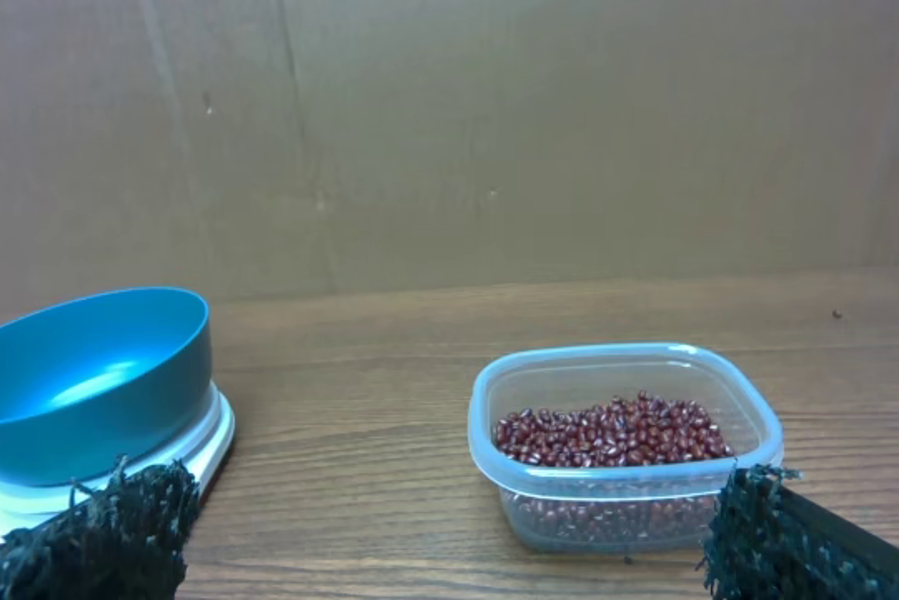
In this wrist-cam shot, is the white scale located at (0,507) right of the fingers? No
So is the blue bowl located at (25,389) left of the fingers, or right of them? That's left.
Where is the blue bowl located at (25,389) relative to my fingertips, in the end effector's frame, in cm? Move 31cm left, 15cm down and 25cm forward.
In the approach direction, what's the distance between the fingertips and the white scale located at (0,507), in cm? Roughly 17cm ahead of the tips.
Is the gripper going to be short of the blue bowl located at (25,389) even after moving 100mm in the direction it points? Yes
